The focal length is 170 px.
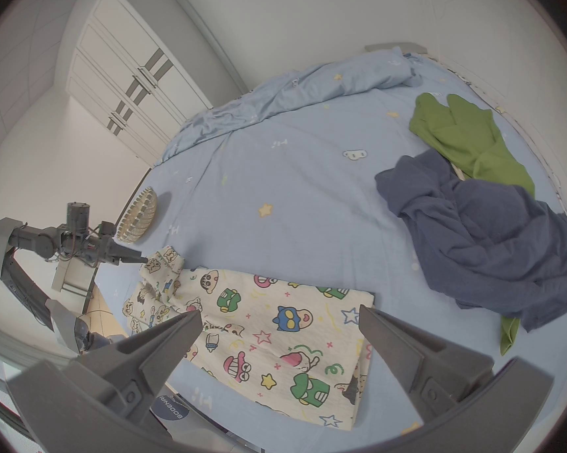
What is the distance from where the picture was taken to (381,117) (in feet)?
1.21

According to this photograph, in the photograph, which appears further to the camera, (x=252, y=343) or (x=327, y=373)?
(x=252, y=343)

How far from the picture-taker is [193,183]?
22.95 inches

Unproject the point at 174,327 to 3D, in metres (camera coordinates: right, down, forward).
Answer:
(-0.049, 0.046, 0.062)

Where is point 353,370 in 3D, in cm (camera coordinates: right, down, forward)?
(8.4, 16.7, 15.2)

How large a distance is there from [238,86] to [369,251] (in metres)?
1.88

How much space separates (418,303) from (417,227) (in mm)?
102

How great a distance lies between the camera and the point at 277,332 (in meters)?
0.21

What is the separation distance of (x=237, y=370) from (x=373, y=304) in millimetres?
213

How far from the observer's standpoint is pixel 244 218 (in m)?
0.38

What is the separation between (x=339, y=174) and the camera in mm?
333

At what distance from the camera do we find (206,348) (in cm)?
22.6

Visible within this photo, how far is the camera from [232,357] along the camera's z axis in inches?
8.42

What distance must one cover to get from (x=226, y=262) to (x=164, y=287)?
169 millimetres

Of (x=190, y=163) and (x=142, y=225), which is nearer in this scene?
(x=142, y=225)

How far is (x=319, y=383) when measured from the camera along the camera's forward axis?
16.0 centimetres

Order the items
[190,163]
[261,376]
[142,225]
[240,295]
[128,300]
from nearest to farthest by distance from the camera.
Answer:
1. [261,376]
2. [240,295]
3. [128,300]
4. [142,225]
5. [190,163]

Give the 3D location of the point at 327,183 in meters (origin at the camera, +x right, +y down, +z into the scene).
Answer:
(0.089, -0.086, 0.333)

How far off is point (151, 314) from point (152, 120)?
1.86 metres

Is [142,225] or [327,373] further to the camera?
[142,225]

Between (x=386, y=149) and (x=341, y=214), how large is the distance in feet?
0.63

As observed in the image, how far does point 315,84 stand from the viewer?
51.7 cm

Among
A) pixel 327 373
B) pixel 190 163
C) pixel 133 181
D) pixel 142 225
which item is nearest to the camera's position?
pixel 327 373
